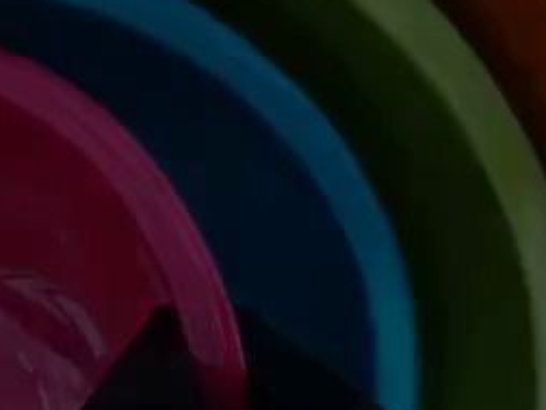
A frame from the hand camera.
1. Depth to the spot at pixel (209, 356), please. Tell me briefly.
The spot at pixel (209, 356) has a depth from the camera of 3.4 in.
2. Could you estimate how far the spot at pixel (271, 374) is from the camera? Tell me briefly.
The spot at pixel (271, 374) sits 3.2 in from the camera.
3. distance from camera to the spot at pixel (304, 378)? Tell me briefly.
The spot at pixel (304, 378) sits 3.1 in from the camera.
4. Tell me how far into the scene the spot at pixel (302, 363) sits, measured from the camera. Tell me briefly.
From where the picture was taken, the spot at pixel (302, 363) is about 3.3 in away.
5. How far is the spot at pixel (146, 363) from me, looking through this camera? Tell me briefly.
The spot at pixel (146, 363) lies at roughly 3.2 in from the camera.
6. Estimate the real-world distance between the spot at pixel (304, 378) and the spot at pixel (209, 356). Tell me briefly.
Between the spot at pixel (304, 378) and the spot at pixel (209, 356), the distance is 0.5 in.
